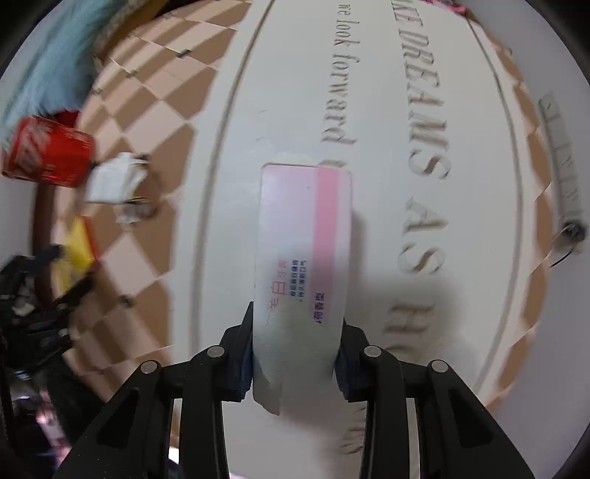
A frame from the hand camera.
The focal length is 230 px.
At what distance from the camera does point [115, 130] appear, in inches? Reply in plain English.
In this image, the depth of point [115, 130] is roughly 8.9 inches.
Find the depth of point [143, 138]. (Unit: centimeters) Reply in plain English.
The z-distance from the camera to point [143, 138] is 21.6 centimeters.
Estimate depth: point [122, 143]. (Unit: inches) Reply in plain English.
Relative to the camera, point [122, 143] sits at a depth of 8.8 inches.
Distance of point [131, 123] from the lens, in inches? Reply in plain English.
Relative to the camera, point [131, 123] sits at a depth of 8.7 inches.
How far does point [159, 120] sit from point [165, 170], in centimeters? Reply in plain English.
Straight-line distance, point [165, 170] to point [159, 120]: 7.7 centimeters.
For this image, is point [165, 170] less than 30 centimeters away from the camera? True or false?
True
